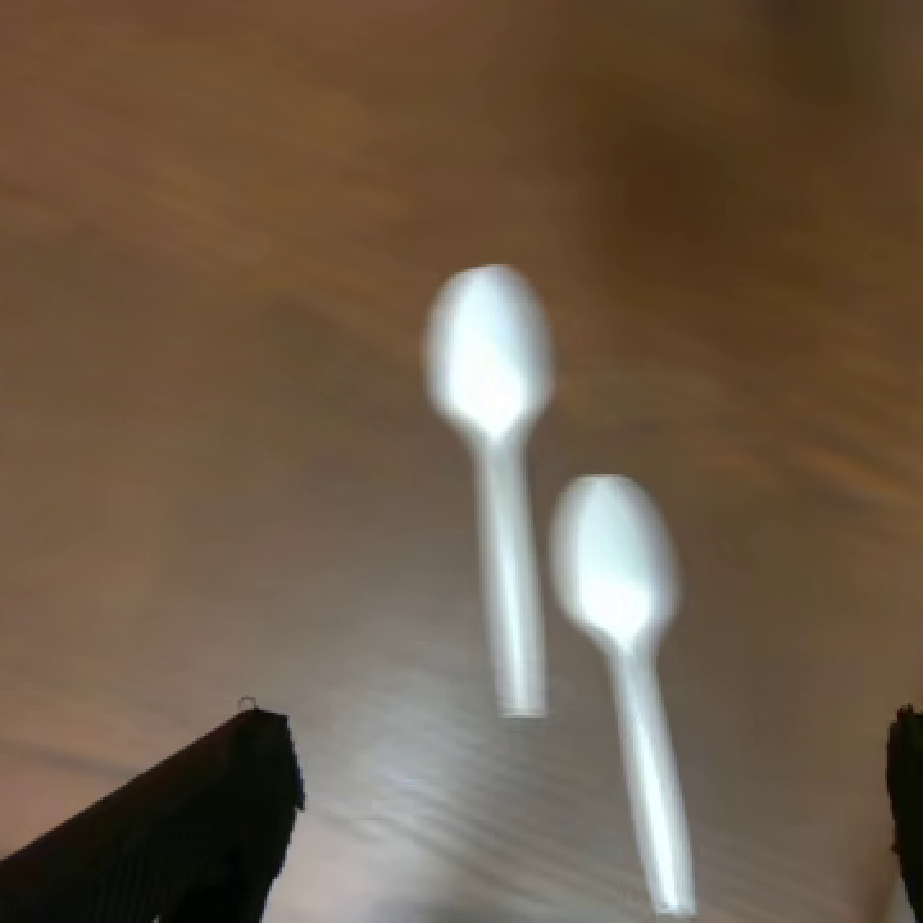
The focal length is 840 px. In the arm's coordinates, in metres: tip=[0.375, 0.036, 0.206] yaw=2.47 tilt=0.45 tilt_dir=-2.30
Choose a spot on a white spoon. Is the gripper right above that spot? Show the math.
White spoon: pixel (614, 555)
Spot straight below the gripper: (563, 549)
Offset right in the picture ~ 0.019 m
Offset up in the picture ~ -0.001 m
Picture right, in the arm's axes = (cos(yaw), sin(yaw)) = (cos(2.47), sin(2.47)) = (-0.783, 0.622)
Picture up, in the arm's axes = (-sin(yaw), cos(yaw)) = (-0.622, -0.783)
Move = offset right * picture right + offset up * picture up = 0.019 * (-0.783, 0.622) + (-0.001) * (-0.622, -0.783) = (-0.014, 0.013) m
Goal = tip + move = (0.375, 0.036) + (-0.014, 0.013) = (0.361, 0.049) m
Length of the move = sqrt((-0.014)**2 + 0.013**2) = 0.019 m
Lined up (within 0.02 m)? 0.019 < 0.02, so yes
